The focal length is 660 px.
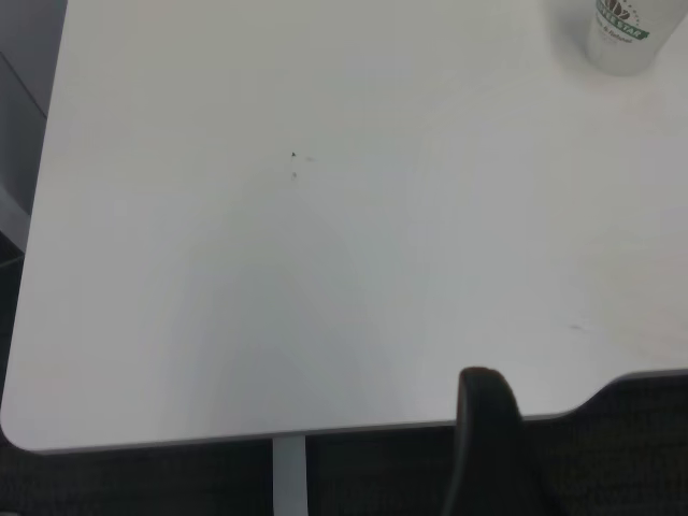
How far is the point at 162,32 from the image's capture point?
2.071 feet

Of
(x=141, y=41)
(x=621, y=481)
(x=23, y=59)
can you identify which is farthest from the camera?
(x=621, y=481)

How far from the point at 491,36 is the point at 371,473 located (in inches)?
35.43

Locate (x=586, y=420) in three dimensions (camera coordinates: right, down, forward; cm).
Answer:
(45.8, 30.3, 129.5)

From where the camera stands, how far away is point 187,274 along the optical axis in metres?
0.523

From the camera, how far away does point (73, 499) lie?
4.220ft

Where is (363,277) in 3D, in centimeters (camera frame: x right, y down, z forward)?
(1.0, 0.9, 51.3)

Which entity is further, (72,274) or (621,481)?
(621,481)

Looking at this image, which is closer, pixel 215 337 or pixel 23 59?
pixel 215 337

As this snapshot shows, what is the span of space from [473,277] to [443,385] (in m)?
0.089

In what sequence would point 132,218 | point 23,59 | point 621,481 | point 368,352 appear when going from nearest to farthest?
point 368,352, point 132,218, point 23,59, point 621,481

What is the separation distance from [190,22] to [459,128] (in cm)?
28.1

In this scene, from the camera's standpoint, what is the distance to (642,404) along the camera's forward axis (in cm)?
130.3

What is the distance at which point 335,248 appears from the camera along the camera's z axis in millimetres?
525

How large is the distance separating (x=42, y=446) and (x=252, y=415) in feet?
0.492

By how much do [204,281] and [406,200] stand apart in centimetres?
17.5

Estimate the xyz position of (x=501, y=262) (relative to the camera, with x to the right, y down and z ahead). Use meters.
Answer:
(0.117, -0.002, 0.512)

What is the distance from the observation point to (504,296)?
500 millimetres

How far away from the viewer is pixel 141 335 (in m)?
0.503

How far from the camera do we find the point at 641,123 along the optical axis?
55.9 centimetres

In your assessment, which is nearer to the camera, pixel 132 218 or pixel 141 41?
pixel 132 218

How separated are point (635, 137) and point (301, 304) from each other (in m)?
0.311

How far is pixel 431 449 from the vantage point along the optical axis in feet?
4.188
